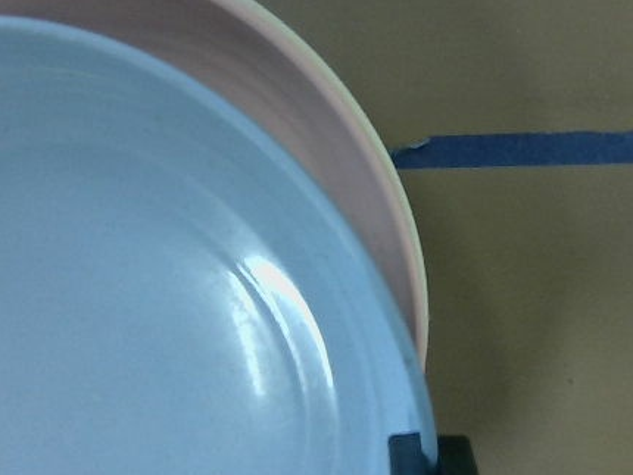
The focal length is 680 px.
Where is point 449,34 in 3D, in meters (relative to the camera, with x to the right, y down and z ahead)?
(0.039, -0.060, 0.199)

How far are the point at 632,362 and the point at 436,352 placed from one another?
0.059 m

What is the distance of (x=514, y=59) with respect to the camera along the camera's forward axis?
0.641 feet

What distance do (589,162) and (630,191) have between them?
15mm

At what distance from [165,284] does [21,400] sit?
0.059m

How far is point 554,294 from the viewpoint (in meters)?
0.202

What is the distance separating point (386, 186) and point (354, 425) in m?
0.067

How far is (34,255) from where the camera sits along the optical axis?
0.199 m

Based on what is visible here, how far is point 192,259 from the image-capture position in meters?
0.191

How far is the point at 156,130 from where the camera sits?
6.99 inches

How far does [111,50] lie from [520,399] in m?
0.153

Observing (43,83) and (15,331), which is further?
(15,331)

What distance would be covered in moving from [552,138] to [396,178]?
4.9 centimetres

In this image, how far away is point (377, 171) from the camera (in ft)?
0.622

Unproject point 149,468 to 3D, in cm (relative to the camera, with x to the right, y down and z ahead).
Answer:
(-4.8, 6.8, 20.6)

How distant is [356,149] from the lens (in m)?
0.191

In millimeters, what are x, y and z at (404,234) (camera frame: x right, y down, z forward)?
(25, -1, 190)

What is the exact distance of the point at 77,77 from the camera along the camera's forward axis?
0.172 metres

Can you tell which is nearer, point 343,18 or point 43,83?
point 43,83

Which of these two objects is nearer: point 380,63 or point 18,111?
point 18,111

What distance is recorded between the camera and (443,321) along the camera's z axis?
0.213 metres
